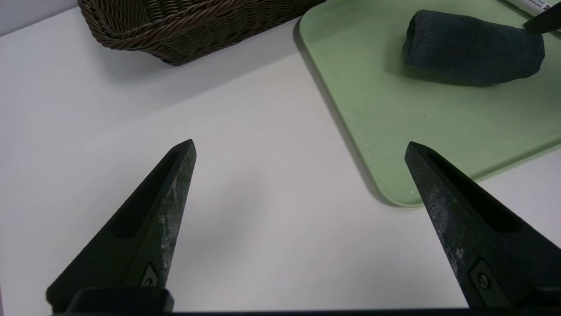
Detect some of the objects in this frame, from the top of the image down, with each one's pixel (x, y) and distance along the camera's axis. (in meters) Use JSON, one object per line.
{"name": "brown wicker basket", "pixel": [176, 32], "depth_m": 0.266}
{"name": "green tray", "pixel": [355, 46], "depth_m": 0.347}
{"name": "dark gray towel", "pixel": [453, 48], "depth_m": 0.288}

